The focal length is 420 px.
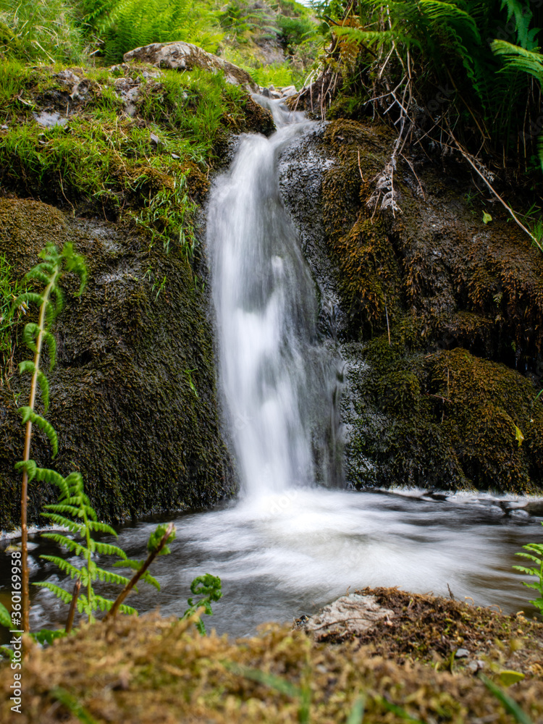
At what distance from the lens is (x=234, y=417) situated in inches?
138

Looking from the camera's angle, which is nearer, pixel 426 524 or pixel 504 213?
pixel 426 524

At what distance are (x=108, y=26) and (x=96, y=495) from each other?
640 centimetres

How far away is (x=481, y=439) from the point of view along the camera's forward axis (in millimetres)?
3457

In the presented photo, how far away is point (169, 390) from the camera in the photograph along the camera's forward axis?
10.5 feet

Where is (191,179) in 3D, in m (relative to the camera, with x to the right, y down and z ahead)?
(-0.79, -1.81, 4.16)

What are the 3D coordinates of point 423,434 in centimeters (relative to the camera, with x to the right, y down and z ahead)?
(128, 61, 355)

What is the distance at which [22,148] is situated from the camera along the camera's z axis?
3473 millimetres

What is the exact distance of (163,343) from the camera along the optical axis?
130 inches

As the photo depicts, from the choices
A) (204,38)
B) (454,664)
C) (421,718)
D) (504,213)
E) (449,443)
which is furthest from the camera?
(204,38)

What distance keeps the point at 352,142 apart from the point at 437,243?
145cm

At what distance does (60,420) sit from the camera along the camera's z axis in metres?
2.79

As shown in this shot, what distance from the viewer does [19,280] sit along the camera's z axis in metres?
2.98

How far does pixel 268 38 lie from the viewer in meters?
12.0

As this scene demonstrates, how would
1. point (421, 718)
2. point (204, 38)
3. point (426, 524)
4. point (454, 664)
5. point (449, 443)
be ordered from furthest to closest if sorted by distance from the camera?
point (204, 38) → point (449, 443) → point (426, 524) → point (454, 664) → point (421, 718)

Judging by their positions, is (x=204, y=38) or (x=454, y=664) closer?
(x=454, y=664)

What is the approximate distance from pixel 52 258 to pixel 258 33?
13916mm

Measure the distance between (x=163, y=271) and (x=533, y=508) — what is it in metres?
3.44

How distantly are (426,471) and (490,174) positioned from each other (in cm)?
302

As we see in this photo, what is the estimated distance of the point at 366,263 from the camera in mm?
3947

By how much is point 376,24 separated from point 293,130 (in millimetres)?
1431

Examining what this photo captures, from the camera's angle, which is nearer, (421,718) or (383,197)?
(421,718)

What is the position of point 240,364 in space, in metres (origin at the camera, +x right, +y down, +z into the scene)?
(-0.27, 0.02, 3.69)
